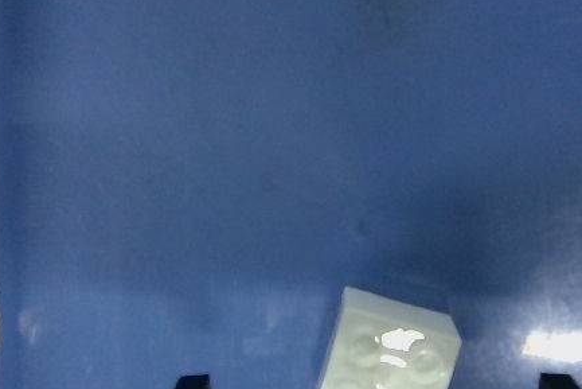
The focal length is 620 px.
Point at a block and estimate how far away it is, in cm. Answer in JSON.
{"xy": [394, 349], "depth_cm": 16.6}
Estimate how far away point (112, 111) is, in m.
0.18
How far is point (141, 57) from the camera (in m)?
0.18
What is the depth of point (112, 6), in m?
0.18
